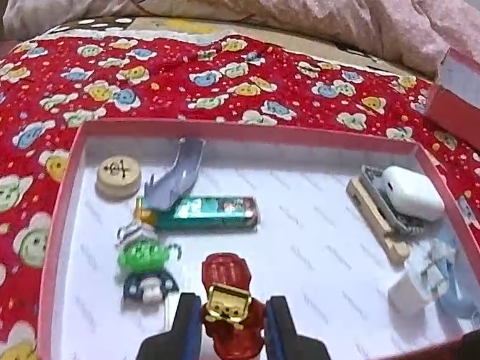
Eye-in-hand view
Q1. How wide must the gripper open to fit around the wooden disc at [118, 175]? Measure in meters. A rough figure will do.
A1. 0.03

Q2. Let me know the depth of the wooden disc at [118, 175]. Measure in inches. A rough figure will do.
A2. 10

